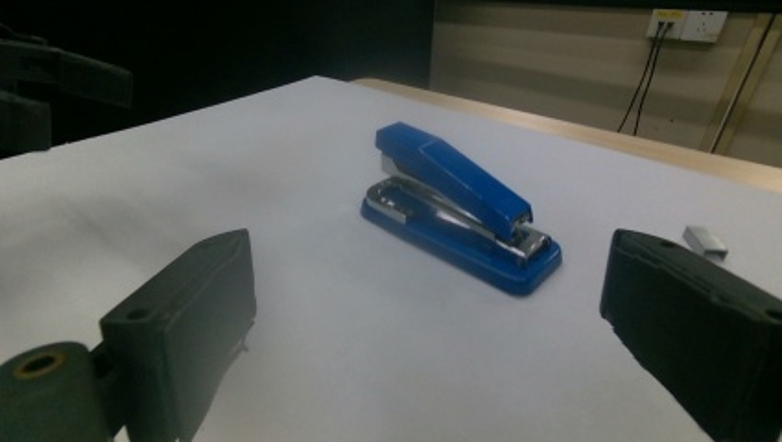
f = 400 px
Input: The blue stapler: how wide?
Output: I'd say 5.7 cm.
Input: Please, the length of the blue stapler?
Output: I'd put the blue stapler at 12.9 cm.
